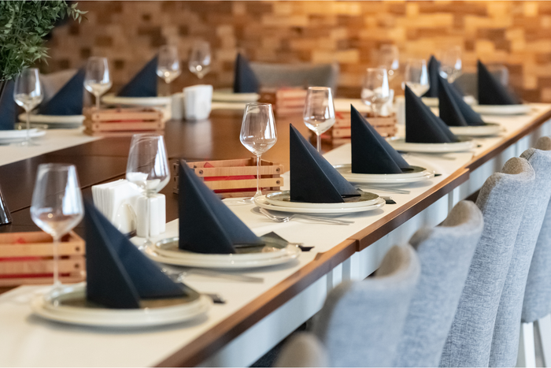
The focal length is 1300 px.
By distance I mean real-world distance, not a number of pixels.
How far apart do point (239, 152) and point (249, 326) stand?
2457mm

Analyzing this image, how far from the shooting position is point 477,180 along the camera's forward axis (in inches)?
171

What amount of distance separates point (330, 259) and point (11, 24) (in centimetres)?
82

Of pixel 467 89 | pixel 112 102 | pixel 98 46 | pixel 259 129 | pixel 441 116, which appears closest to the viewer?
pixel 259 129

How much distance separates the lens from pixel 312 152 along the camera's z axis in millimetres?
2862

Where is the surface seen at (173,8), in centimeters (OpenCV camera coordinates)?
(-76, -132, 975)

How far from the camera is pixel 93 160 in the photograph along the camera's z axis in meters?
3.95

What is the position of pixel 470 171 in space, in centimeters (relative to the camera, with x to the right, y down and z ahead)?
(59, -4, 394)

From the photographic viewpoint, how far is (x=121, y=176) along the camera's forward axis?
11.3 feet

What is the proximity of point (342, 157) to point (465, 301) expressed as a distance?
1457mm

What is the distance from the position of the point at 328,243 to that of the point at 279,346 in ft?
2.62

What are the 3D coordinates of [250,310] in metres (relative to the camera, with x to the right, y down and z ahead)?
(-0.03, 0.17, 1.75)

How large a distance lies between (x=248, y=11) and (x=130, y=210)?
695 centimetres

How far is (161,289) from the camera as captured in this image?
1735 mm

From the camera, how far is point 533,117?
19.6 feet

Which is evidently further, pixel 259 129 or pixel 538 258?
pixel 538 258

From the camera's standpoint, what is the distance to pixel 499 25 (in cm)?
806

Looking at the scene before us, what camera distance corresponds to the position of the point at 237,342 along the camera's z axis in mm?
1784

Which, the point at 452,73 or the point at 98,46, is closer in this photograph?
the point at 452,73

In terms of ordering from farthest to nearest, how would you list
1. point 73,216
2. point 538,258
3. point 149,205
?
point 538,258 > point 149,205 > point 73,216

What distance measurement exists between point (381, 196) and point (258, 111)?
42 centimetres

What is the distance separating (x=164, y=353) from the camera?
4.91ft

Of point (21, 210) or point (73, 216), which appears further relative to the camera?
point (21, 210)
